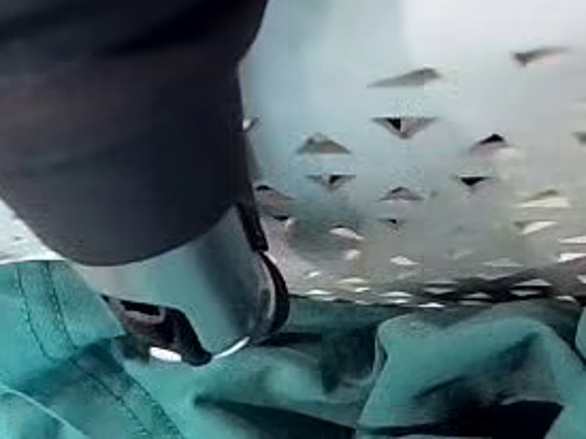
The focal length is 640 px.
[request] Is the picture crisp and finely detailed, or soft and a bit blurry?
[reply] Soft and a bit blurry
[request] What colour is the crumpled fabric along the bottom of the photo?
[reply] Teal green
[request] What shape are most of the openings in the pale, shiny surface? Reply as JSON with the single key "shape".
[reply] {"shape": "triangle"}
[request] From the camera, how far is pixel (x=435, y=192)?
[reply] 98 mm
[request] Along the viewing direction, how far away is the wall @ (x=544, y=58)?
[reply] 72 mm
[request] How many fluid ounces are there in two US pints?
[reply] Two US pints contain 32 US fluid ounces.
